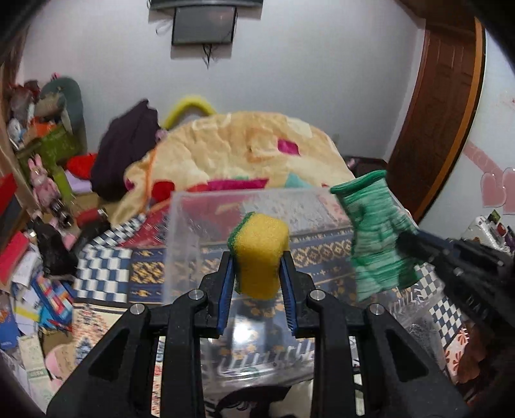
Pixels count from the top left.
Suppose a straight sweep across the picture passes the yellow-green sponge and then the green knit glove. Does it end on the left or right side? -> right
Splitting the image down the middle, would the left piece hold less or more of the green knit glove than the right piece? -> less
